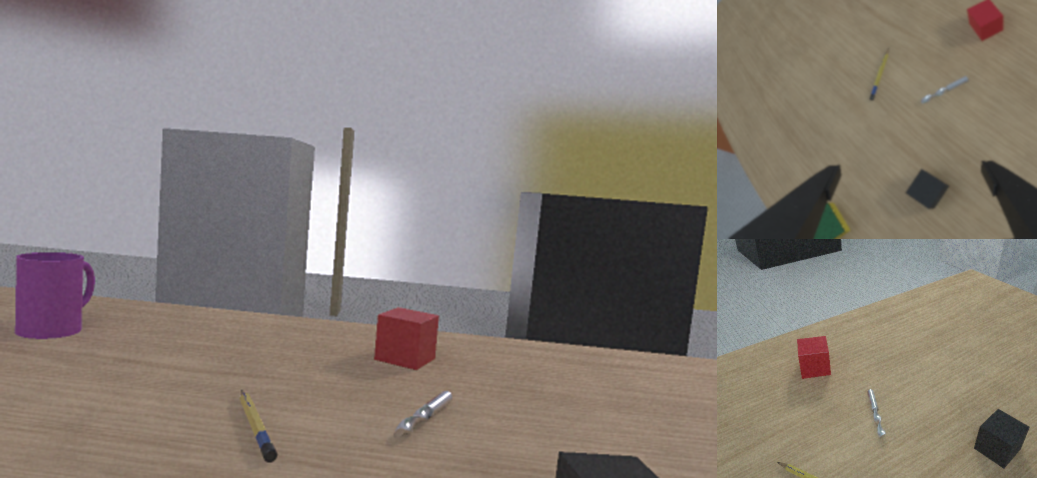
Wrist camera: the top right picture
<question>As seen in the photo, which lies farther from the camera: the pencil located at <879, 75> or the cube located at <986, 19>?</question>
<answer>pencil</answer>
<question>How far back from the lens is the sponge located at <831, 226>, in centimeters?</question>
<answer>51.8</answer>
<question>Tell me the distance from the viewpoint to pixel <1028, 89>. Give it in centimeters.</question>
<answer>47.3</answer>
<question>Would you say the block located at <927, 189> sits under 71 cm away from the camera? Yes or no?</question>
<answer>Yes.</answer>
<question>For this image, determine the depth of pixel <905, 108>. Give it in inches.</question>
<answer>22.1</answer>
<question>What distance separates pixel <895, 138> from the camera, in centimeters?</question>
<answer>55.0</answer>
